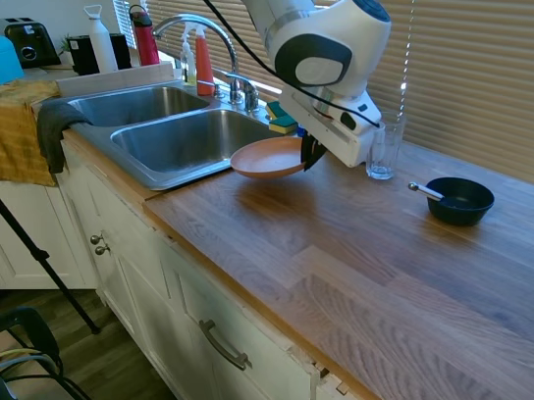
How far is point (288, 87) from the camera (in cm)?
69.7
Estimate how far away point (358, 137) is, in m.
0.63
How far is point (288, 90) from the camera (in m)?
0.70
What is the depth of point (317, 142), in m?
0.72
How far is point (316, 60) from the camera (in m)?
0.52
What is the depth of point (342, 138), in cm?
67.0
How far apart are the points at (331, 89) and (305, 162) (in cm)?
19.9
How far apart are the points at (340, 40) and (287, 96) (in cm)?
20.7
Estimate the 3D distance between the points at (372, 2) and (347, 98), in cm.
13.8
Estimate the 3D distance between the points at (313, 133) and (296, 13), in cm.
22.9
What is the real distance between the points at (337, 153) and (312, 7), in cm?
24.0
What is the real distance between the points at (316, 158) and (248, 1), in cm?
29.3
